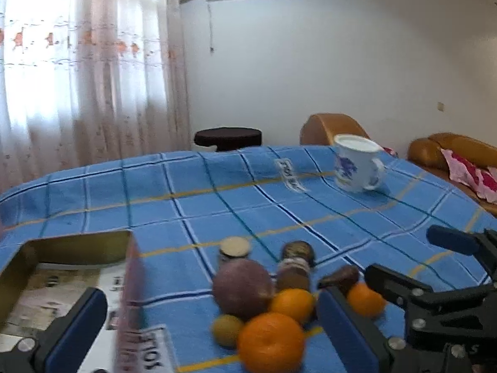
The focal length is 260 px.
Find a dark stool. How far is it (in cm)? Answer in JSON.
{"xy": [229, 139], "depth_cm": 205.9}
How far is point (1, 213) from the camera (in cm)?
38.9
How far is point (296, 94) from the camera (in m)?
2.20
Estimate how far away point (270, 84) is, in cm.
222.6
